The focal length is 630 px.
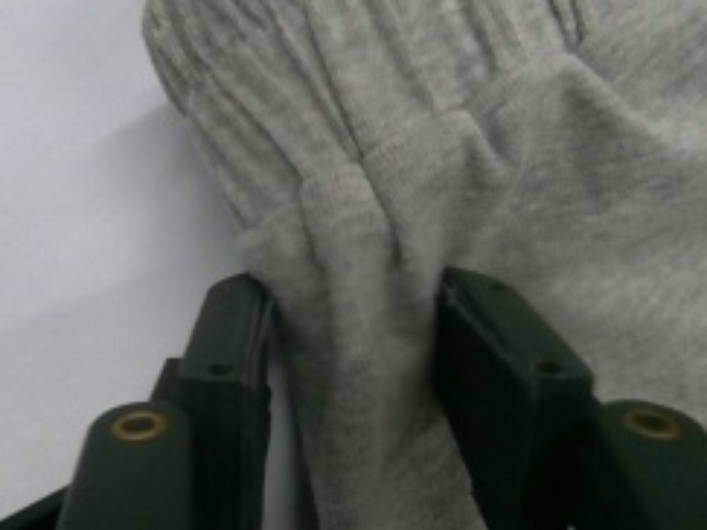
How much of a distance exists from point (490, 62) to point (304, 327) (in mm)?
55

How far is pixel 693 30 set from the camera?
0.13 metres

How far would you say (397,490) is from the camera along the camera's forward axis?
0.09 metres

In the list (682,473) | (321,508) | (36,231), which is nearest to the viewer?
(682,473)

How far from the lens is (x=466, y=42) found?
0.353 feet

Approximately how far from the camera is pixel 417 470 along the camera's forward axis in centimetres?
9.1

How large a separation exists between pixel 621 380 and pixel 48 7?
131mm

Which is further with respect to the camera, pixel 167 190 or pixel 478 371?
pixel 167 190

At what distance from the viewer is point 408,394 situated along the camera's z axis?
0.09 meters

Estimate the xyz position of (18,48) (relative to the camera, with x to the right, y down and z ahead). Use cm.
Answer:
(-6.7, -4.4, 12.2)

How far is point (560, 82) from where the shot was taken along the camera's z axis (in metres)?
0.11

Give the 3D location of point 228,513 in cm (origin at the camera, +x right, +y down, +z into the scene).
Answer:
(-1.5, 2.9, 7.1)

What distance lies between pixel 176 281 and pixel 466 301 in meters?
0.05

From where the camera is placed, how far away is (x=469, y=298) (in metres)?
0.09

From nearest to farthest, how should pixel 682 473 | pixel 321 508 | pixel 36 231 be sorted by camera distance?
pixel 682 473
pixel 321 508
pixel 36 231

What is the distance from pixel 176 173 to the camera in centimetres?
12.0

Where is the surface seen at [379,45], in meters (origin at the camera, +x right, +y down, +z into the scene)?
(0.004, -0.034, 0.101)

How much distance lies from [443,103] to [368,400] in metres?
0.05

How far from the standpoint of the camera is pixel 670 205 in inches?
4.75

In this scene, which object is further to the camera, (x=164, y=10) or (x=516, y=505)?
(x=164, y=10)

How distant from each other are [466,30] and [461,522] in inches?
3.06

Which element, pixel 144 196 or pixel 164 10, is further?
pixel 144 196

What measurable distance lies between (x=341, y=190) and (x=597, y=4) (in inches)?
2.88
